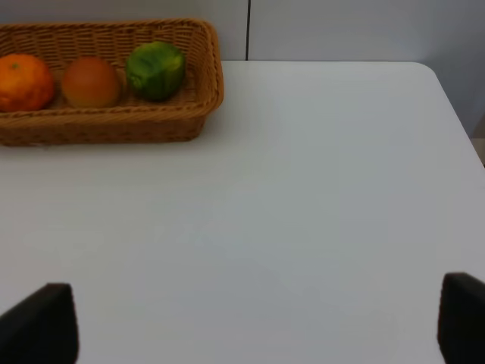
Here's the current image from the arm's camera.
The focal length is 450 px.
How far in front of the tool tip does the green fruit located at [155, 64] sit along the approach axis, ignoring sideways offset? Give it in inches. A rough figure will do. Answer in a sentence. The forward offset of the green fruit located at [155, 64] from the gripper's fingertips along the tool axis is 17 in.
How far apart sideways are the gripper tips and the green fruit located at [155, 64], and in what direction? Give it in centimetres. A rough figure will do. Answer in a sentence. In the left-right direction, the green fruit located at [155, 64] is displaced from the claw by 10 cm left.
